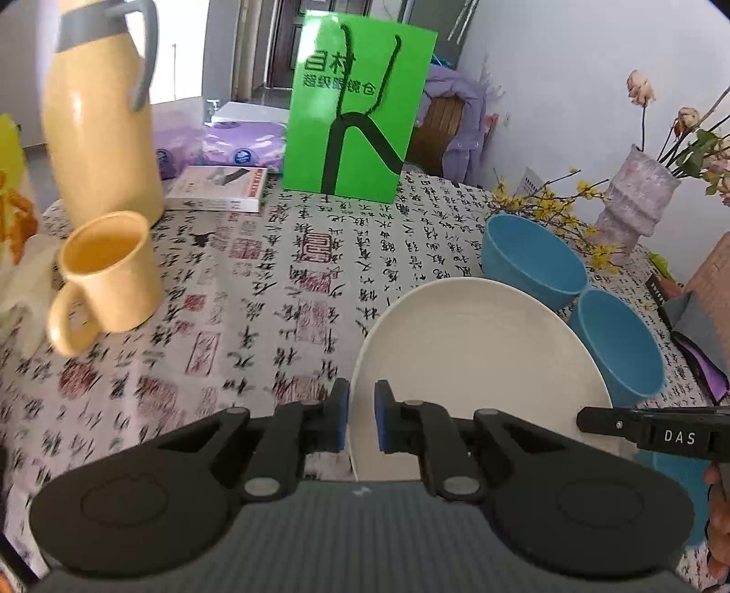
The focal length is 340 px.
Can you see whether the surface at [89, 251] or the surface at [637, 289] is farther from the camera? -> The surface at [637, 289] is further away.
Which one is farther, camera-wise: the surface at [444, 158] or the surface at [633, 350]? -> Probably the surface at [444, 158].
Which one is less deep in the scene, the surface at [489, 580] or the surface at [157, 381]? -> The nearer one is the surface at [489, 580].
